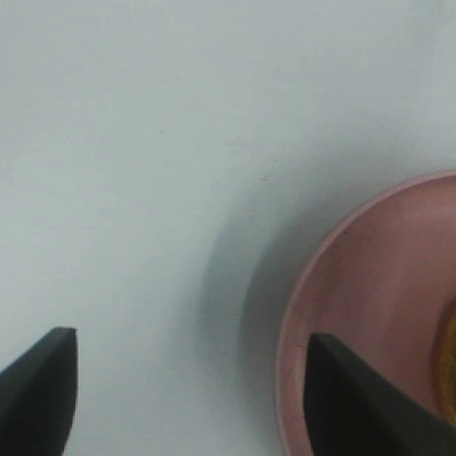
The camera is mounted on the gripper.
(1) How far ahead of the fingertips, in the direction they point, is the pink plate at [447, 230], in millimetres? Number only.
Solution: 156
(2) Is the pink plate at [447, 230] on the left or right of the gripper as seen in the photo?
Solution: right
